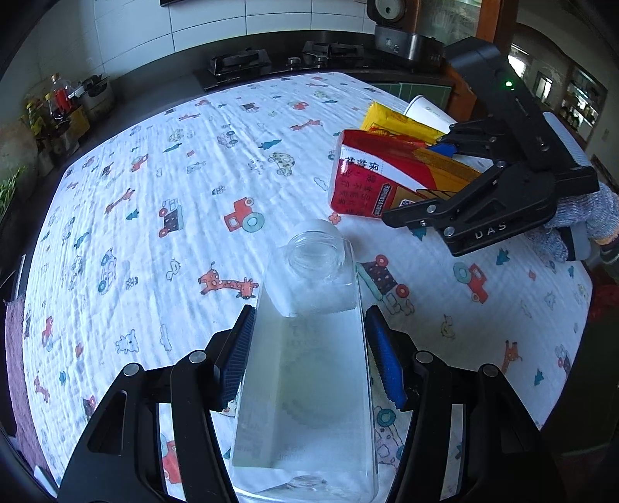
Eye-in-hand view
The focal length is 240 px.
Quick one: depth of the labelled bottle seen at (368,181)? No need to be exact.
~16 centimetres.
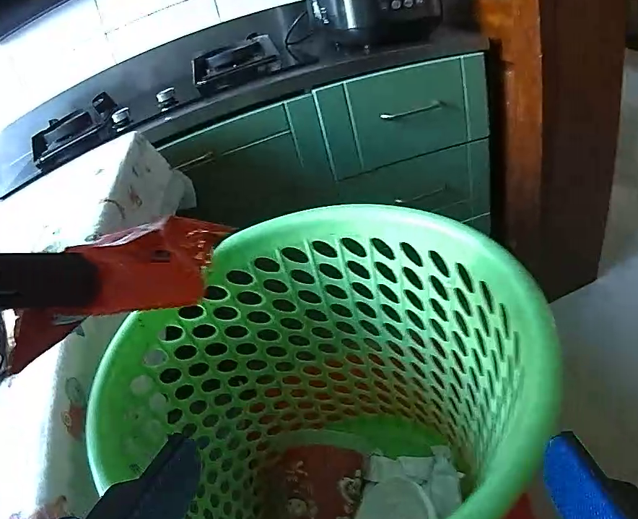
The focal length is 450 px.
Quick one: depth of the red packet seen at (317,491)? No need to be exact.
~33 centimetres.
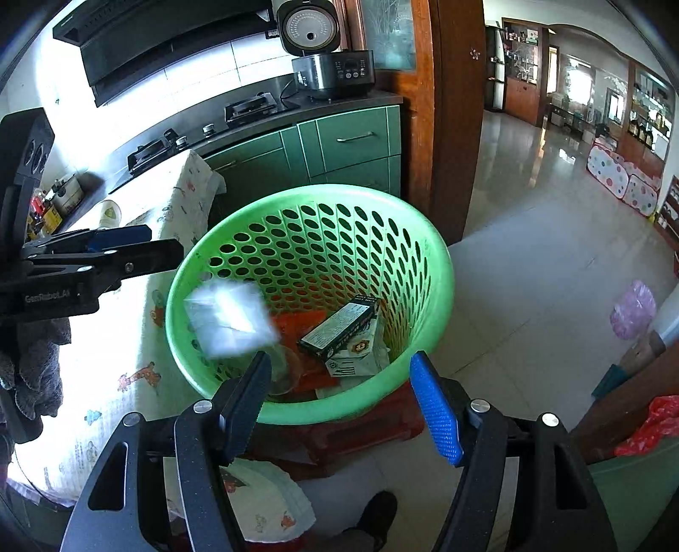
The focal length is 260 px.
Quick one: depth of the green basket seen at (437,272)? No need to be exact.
~20 centimetres.
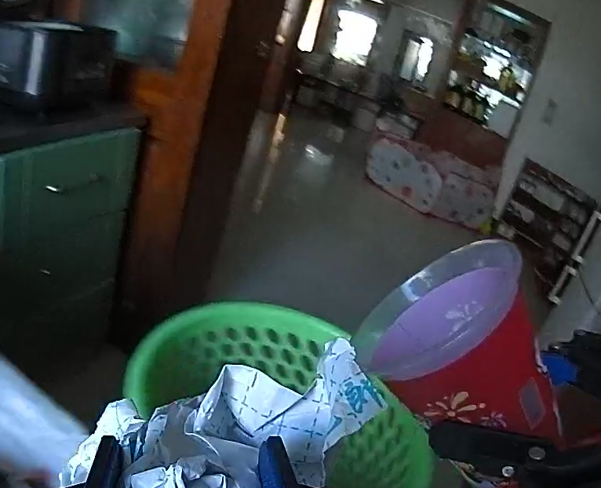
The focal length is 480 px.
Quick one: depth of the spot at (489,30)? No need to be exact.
~421 centimetres.
